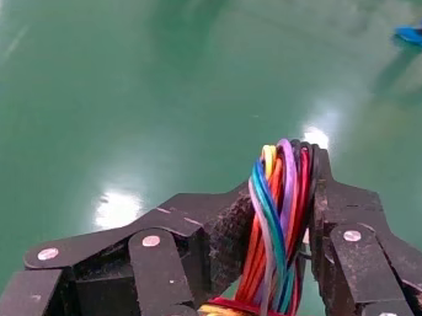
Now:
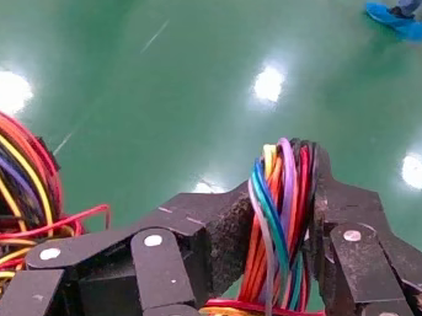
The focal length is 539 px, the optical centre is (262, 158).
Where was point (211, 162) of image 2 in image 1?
[100, 164]
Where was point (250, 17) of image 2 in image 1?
[121, 14]
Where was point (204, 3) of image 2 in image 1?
[71, 4]
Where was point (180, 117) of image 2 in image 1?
[61, 124]
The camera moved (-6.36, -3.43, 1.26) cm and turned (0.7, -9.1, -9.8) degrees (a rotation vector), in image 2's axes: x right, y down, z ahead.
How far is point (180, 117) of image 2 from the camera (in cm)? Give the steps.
In image 1: (61, 124)
Lens distortion: small
Without the rotation = (61, 124) rotated by (-0.7, 9.1, 9.8) degrees = (161, 107)
Parallax in x = 161 − 180 = -19 px
Pixels from centre = 161 − 262 = -101 px
Depth = (focal length × move right − pixels from centre × move ahead) / parallax = (539 × (-6.36) − (-101) × 1.26) / (-19) = (-3428.04 − (-127.26)) / (-19) = -3300.78 / (-19) = 173.7 cm
